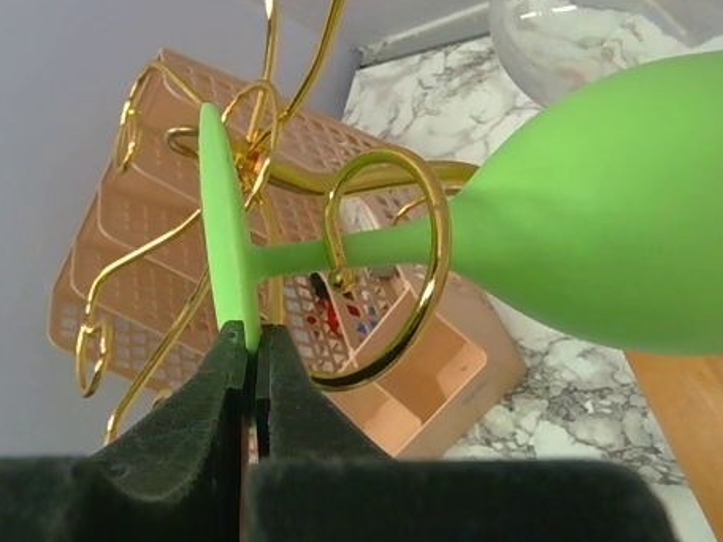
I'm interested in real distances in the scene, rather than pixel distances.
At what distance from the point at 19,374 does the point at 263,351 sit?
73.0 cm

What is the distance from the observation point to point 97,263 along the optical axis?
0.711m

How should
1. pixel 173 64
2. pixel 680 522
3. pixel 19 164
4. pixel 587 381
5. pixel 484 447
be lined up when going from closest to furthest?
1. pixel 680 522
2. pixel 587 381
3. pixel 484 447
4. pixel 173 64
5. pixel 19 164

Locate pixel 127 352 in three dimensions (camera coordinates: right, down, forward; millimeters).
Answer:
(-265, 92, 757)

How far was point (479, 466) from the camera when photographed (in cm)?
3.5

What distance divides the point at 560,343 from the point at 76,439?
22.34 inches

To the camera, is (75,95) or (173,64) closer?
(173,64)

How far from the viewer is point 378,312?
2.015ft

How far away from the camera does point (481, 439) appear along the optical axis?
55.1 centimetres

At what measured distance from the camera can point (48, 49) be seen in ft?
2.372

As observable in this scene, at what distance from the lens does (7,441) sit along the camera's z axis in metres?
0.742

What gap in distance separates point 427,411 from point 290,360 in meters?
0.462

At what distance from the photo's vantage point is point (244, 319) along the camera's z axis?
13.7 centimetres

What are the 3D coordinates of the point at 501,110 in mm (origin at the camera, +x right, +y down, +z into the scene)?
(124, -145, 632)

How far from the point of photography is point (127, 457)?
0.250ft

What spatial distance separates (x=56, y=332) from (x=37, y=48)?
315mm

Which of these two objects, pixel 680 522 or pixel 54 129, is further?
pixel 54 129

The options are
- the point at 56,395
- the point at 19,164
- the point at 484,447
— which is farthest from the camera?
the point at 56,395

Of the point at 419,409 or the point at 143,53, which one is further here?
the point at 143,53

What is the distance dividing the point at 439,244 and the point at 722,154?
0.208ft

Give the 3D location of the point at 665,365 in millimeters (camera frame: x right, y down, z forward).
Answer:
(175, 55, 422)

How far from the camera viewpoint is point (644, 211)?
0.155m
